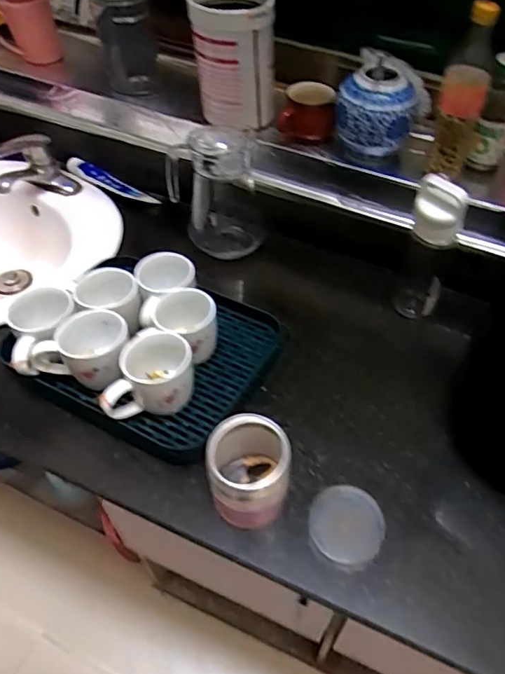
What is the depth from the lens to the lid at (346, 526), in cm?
55.4
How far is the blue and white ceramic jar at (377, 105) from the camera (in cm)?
77.9
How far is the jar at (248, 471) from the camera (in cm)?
54.7
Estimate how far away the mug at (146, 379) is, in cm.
61.8
